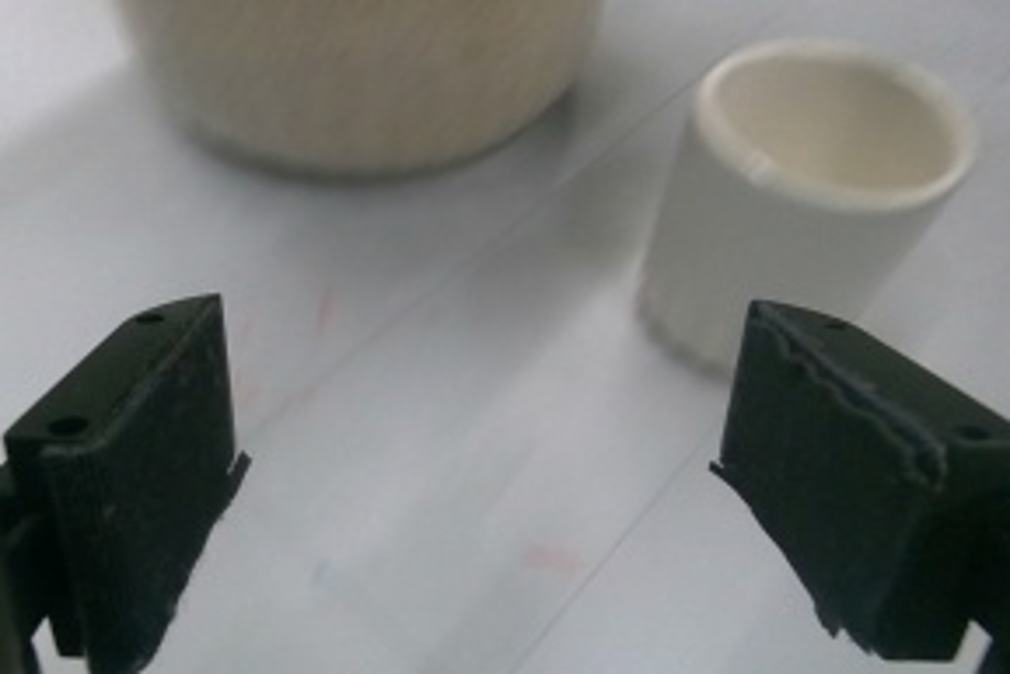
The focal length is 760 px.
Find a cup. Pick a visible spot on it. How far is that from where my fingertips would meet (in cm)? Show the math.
Where the fingertips would meet: at (463, 386), depth ≈ 10.8 cm
Cup: at (805, 193), depth ≈ 16.5 cm
Forward = object depth - fingertip depth = 16.5 - 10.8 = 5.7 cm
Right of the fingertips ≈ 7.8 cm
Down from the fingertips ≈ -4.5 cm
Distance = √(forward² + right² + down²) = √(5.7² + 7.8² + (-4.5)²) = 10.7 cm
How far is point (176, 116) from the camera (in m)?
0.290
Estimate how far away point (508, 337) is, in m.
0.231
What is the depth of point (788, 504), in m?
0.100
